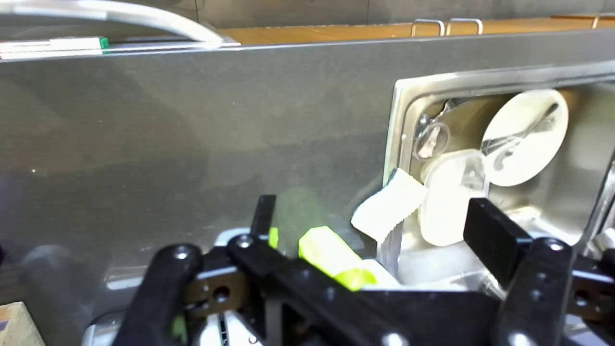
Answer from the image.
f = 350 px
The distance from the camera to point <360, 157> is 505 mm.
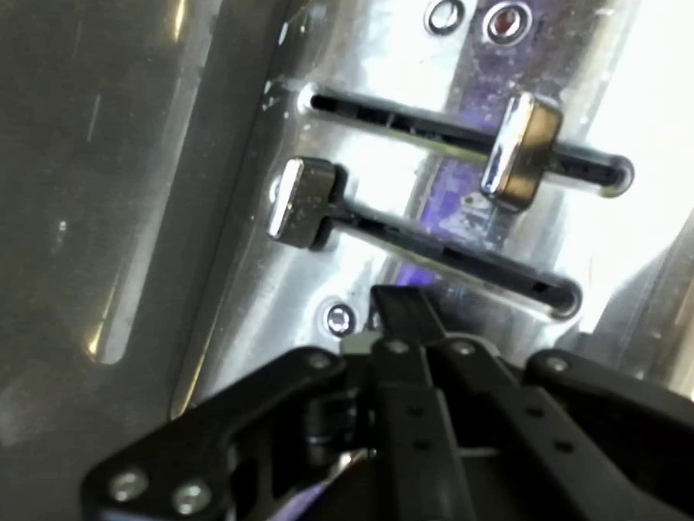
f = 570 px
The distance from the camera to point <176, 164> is 230 mm.
